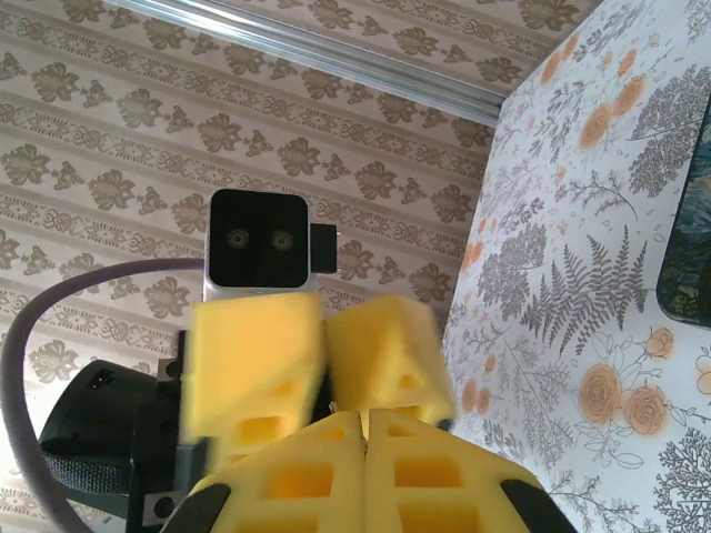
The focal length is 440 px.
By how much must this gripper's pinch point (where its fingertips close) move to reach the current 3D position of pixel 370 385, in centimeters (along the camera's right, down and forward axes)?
(0.2, -0.7, 1.0)

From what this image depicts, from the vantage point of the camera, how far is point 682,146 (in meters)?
0.276

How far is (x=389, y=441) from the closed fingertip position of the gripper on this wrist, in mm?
19

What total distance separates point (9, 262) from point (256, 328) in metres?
0.782

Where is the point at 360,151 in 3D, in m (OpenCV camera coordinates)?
(0.003, -0.196, 0.742)

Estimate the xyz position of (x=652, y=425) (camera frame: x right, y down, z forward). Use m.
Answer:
(0.165, 0.089, 0.240)

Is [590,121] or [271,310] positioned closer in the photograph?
[271,310]

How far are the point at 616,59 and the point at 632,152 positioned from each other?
120mm

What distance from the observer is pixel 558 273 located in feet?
1.252

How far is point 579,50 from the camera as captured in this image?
1.516ft

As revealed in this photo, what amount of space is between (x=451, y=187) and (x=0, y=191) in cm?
73.2

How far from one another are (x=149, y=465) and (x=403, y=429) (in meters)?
0.102

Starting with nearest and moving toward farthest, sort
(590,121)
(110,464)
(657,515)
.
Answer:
(110,464), (657,515), (590,121)

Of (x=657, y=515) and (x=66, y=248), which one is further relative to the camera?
(x=66, y=248)

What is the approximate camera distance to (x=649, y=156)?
0.306 m

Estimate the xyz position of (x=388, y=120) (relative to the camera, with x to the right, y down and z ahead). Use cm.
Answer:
(5.1, -25.2, 74.9)

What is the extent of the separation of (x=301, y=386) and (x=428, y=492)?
0.129 ft

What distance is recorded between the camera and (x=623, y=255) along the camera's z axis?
303 millimetres

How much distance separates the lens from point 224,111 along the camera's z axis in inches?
28.44

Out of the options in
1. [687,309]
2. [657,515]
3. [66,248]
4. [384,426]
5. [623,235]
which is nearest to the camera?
[384,426]

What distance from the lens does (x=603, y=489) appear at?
0.856ft

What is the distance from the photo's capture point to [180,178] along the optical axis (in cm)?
70.9

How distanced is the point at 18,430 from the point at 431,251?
65.7cm

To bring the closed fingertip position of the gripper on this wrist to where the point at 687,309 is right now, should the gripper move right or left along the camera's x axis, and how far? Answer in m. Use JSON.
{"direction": "right", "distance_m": 0.114}

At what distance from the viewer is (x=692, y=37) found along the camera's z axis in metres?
0.297

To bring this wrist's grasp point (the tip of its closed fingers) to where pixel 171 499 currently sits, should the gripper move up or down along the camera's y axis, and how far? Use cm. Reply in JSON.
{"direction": "down", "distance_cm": 4.0}

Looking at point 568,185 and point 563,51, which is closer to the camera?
point 568,185
